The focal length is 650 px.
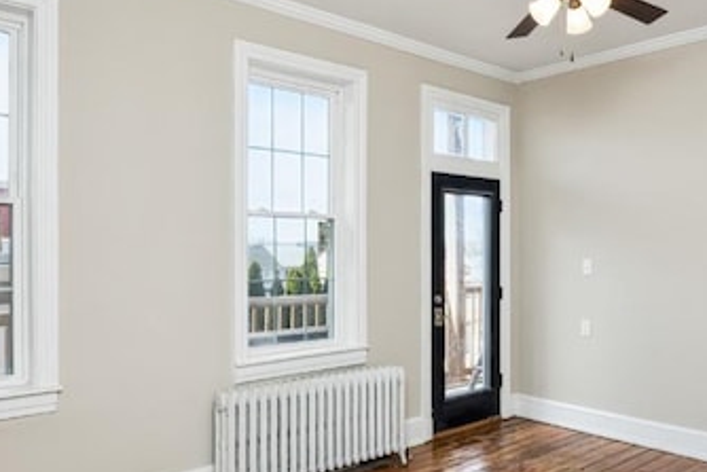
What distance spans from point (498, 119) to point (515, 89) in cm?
32

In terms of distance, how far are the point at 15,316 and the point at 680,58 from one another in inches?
168

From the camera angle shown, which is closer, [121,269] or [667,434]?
[121,269]

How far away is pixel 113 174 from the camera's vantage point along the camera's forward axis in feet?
11.5

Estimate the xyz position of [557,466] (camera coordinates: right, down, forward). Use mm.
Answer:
(1338, 1504, 4110)

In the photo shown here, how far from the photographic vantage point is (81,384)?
3.42 meters

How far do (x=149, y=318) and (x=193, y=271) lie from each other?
0.34 metres

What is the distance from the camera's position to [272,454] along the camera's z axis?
12.5 ft

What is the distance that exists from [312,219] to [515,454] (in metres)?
2.13

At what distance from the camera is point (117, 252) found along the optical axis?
3.53 m

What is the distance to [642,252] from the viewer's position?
4.47 m

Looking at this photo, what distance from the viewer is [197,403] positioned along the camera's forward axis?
149 inches

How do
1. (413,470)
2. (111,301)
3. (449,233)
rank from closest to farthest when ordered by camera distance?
(111,301), (413,470), (449,233)

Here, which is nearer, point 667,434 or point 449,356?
point 667,434

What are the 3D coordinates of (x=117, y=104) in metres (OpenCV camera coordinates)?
(-1.18, -0.67, 3.53)

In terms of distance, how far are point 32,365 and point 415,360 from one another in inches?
95.7

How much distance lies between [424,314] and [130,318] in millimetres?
2066

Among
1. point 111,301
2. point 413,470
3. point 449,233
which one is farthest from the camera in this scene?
point 449,233

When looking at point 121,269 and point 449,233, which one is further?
point 449,233

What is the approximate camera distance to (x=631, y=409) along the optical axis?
14.8 ft

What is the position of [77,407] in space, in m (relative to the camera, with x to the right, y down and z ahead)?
(-1.31, 0.83, 3.41)

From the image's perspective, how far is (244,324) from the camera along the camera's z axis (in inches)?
155

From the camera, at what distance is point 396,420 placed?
434cm
